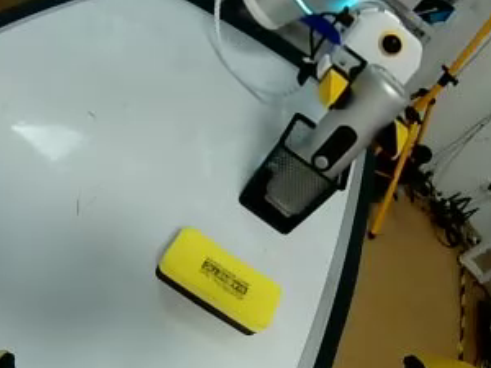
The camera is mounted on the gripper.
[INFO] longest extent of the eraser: 114 mm.
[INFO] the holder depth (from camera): 356 mm.
